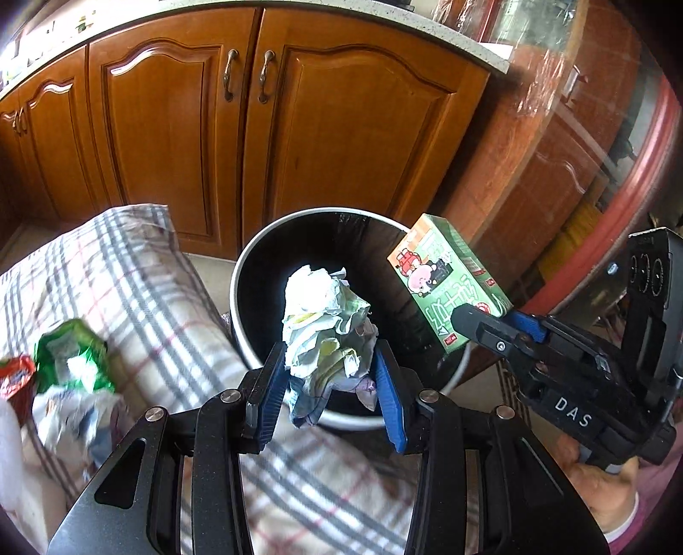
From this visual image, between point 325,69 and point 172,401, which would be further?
point 325,69

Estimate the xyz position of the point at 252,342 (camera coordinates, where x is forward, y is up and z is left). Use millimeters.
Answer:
(164, -40, 50)

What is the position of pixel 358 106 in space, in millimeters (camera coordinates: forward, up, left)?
(426, 336, -57)

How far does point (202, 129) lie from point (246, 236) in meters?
0.317

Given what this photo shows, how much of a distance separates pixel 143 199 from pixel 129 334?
63.5 cm

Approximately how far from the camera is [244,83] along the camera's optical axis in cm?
38.0

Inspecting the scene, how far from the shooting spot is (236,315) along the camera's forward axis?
0.545 feet

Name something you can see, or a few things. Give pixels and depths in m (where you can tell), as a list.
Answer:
- carton [448,286]: 0.153 m
- trash bin [255,265]: 0.215 m
- blurred crumpled sheet [77,420]
- wooden cabinet doors [341,141]: 0.488 m
- green packet [71,356]
- plaid-covered table [141,273]: 0.179 m

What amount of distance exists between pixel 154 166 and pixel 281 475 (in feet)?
2.261

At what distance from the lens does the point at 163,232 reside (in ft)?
0.823

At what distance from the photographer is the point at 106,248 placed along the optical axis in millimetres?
183

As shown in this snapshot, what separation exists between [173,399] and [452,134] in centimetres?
60.8

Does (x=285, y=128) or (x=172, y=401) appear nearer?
(x=172, y=401)

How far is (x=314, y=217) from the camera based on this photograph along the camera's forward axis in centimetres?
25.3

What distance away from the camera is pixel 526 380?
8.8 cm

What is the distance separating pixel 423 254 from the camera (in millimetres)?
167

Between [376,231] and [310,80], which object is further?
[310,80]

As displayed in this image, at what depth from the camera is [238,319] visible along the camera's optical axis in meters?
0.165
